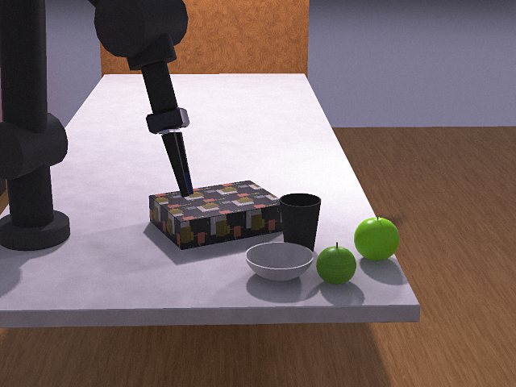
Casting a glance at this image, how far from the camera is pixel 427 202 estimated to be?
4.45 meters

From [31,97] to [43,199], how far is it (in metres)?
0.19

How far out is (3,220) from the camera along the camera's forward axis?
151.9 centimetres

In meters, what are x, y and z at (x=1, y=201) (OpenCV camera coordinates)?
(-1.384, 0.046, 4.441)

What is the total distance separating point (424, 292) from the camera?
340.0 cm

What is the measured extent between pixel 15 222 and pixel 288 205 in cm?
49.5

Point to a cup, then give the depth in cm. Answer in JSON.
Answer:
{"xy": [300, 218], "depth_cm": 142.5}

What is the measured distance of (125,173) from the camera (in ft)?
6.27

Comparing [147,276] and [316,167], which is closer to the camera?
[147,276]

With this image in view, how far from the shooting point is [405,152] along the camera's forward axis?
17.656ft

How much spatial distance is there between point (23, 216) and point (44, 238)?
5.5 cm

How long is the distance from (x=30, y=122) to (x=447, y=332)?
208.3 cm

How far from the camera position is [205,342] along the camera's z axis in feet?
9.83

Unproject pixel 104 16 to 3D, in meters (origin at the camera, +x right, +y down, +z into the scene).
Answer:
(-0.235, -0.271, 1.261)

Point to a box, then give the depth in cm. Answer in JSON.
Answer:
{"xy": [216, 214], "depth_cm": 150.0}

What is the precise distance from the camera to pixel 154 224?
5.227 feet

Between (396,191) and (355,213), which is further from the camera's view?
(396,191)

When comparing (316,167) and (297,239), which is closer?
(297,239)

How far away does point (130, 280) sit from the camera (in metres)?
1.36
